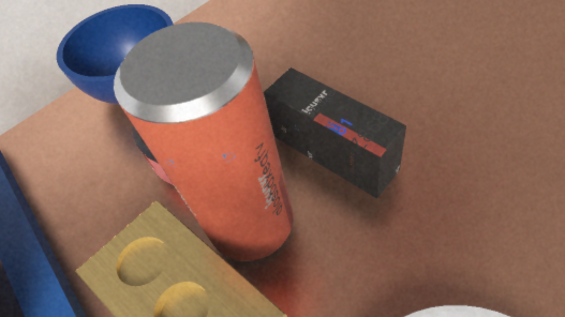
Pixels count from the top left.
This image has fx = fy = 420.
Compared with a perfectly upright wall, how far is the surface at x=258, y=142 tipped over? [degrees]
0
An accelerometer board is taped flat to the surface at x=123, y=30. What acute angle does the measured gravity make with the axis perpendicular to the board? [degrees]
75
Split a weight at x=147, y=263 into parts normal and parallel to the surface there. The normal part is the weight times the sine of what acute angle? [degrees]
90
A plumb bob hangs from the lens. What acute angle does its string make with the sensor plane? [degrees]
54
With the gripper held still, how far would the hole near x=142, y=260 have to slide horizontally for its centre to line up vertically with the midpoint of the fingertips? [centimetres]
11
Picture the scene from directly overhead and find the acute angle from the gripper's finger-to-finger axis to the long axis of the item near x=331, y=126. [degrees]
39
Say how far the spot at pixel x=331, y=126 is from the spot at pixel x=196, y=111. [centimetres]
11
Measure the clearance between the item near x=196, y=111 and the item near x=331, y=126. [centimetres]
3
